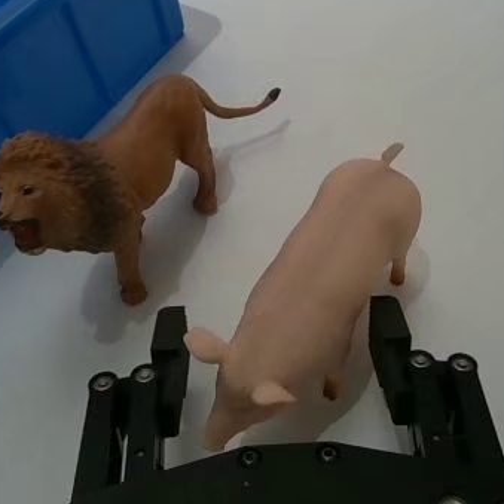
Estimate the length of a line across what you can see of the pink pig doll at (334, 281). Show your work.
Real span ≈ 9.1 cm
Edges: (205, 428), (416, 190)
Apparent span = √((416 − 205)² + (428 − 190)²) = 318 px
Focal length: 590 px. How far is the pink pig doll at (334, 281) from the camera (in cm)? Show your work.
Distance from the camera = focal length × real span / apparent span = 590 × 9.1 / 318 = 16.9 cm
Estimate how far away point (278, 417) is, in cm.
17.4
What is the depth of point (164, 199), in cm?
23.3
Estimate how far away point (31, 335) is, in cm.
20.1
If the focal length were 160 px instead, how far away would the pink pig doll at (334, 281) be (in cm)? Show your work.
Distance from the camera = focal length × real span / apparent span = 160 × 9.1 / 318 = 4.6 cm
